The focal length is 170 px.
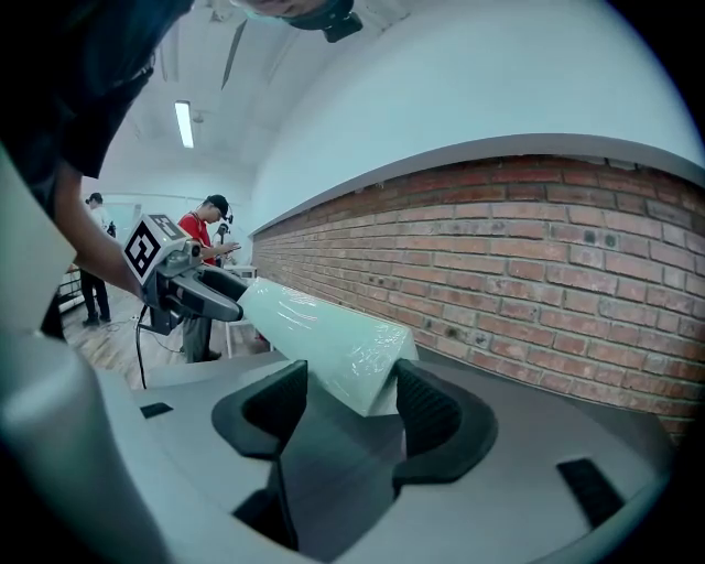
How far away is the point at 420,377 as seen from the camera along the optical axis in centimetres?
6.8

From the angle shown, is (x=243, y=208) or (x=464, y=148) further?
(x=243, y=208)

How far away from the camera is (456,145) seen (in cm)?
36.8

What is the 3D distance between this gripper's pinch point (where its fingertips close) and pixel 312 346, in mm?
22

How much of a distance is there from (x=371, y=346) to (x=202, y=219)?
146.5 cm

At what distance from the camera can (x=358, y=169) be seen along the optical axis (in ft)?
2.162

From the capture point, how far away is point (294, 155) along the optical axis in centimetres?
124.6

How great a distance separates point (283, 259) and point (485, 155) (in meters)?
1.759

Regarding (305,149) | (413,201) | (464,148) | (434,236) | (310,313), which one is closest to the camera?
(310,313)

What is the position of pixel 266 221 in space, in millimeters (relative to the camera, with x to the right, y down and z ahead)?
(-1044, -696, 1834)

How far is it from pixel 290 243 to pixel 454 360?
61.72 inches

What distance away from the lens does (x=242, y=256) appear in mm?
3197

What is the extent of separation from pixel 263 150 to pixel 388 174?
345.9cm

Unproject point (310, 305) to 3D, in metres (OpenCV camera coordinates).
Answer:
(-0.033, 0.020, 0.127)

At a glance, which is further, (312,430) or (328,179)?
(328,179)

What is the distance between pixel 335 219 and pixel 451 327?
2.828ft

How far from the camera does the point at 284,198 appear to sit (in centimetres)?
135.9

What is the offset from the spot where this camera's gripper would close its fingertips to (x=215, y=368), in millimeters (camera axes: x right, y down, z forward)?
(-352, 180, 228)

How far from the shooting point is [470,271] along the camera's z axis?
0.472 m

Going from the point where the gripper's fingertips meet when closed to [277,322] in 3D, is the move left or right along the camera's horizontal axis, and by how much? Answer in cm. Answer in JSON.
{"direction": "left", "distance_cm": 5.5}

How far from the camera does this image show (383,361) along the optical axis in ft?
0.290

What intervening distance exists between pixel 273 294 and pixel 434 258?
564mm

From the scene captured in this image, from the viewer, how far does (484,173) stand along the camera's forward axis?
1.360 ft

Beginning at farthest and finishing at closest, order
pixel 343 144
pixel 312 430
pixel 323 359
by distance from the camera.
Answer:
pixel 343 144
pixel 312 430
pixel 323 359

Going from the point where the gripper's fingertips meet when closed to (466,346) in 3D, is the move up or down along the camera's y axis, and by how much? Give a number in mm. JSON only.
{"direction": "down", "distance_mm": 168}

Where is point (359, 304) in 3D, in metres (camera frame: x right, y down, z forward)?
(0.036, 0.128, 0.845)

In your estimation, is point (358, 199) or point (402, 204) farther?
point (358, 199)
